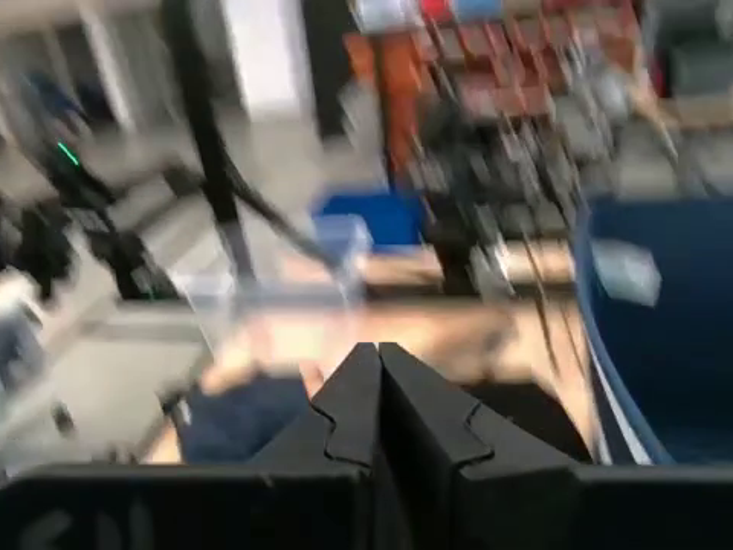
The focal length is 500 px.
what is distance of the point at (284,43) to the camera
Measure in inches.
158.3 inches.
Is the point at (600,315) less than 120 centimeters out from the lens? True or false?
True.
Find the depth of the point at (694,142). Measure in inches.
92.0 inches.
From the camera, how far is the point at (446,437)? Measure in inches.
2.6 inches.
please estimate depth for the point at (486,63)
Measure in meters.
2.260 meters.
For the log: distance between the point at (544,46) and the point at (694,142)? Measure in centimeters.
82.3 centimeters.
